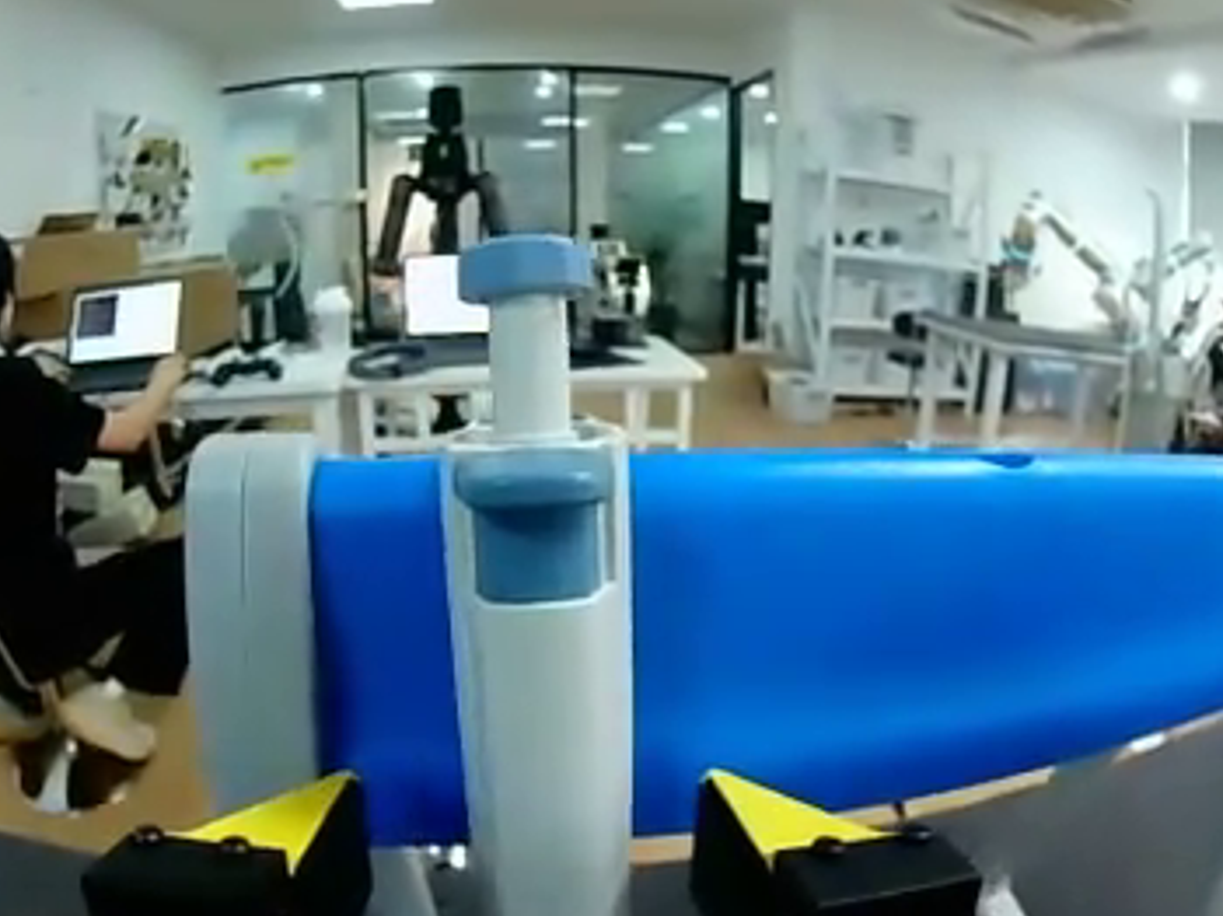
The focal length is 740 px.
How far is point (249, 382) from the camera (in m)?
1.527
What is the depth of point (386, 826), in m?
0.121
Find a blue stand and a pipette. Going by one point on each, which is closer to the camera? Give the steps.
Blue stand: pixel (948, 624), depth ≈ 12.2 cm
Pipette: pixel (543, 680), depth ≈ 8.9 cm
Comparison: 8.9 < 12.2
Closer to the camera: pipette
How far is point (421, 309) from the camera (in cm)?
181.4
